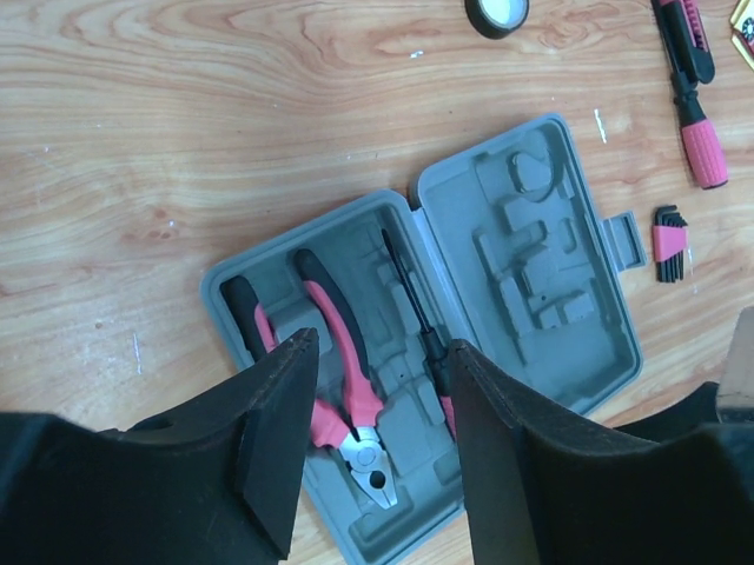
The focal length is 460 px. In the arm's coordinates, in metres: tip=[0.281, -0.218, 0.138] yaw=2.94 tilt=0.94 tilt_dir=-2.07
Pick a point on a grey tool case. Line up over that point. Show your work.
Grey tool case: pixel (514, 261)
Where the gripper would land: (310, 321)
Error right in the image ≈ 0.140 m
Error up in the image ≈ 0.039 m
Image right, in the arm's axes = (cos(yaw), sin(yaw)) = (cos(2.94), sin(2.94)) = (-0.980, 0.200)
Image up, in the arm's axes = (-sin(yaw), cos(yaw)) = (-0.200, -0.980)
Move = error right * image right + error up * image up = 0.140 * (-0.980, 0.200) + 0.039 * (-0.200, -0.980) = (-0.145, -0.010) m
Goal = tip + move = (0.281, -0.218) + (-0.145, -0.010) = (0.136, -0.228) m
Distance to move = sqrt((-0.145)^2 + (-0.010)^2) = 0.145 m
Already lined up (within 0.02 m)? 0.145 >= 0.02, so no
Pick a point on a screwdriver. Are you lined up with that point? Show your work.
Screwdriver: pixel (436, 352)
Where the gripper would land: (310, 321)
Error right in the image ≈ 0.077 m
Error up in the image ≈ -0.019 m
Image right, in the arm's axes = (cos(yaw), sin(yaw)) = (cos(2.94), sin(2.94)) = (-0.980, 0.200)
Image up, in the arm's axes = (-sin(yaw), cos(yaw)) = (-0.200, -0.980)
Move = error right * image right + error up * image up = 0.077 * (-0.980, 0.200) + (-0.019) * (-0.200, -0.980) = (-0.072, 0.034) m
Goal = tip + move = (0.281, -0.218) + (-0.072, 0.034) = (0.209, -0.184) m
Distance to move = sqrt((-0.072)^2 + 0.034^2) = 0.080 m
Lined up (within 0.02 m)? 0.080 >= 0.02, so no
